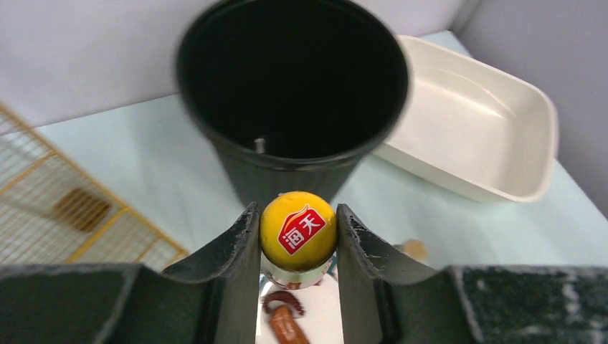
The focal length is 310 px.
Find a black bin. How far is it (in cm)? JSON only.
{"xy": [294, 86], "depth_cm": 46.2}
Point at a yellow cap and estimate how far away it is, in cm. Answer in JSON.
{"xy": [297, 233], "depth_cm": 12.3}
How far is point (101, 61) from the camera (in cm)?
49.0
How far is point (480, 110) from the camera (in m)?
0.659
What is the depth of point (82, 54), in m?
0.467
